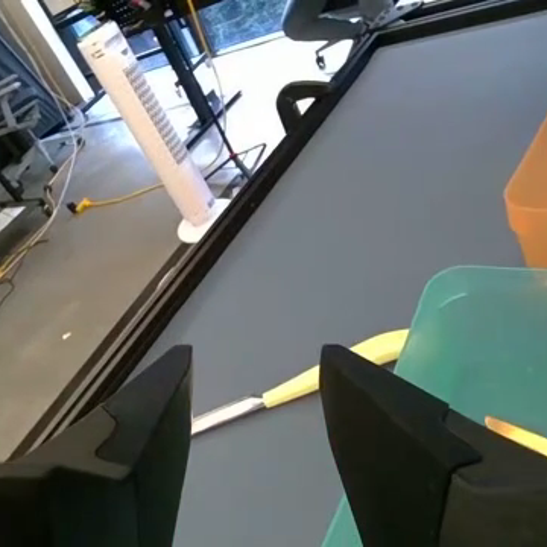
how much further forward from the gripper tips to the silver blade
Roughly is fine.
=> 189 millimetres
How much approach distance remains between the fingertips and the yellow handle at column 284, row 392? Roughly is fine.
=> 184 millimetres
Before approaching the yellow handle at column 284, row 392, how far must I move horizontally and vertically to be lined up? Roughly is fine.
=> 39 millimetres to the right, 127 millimetres down
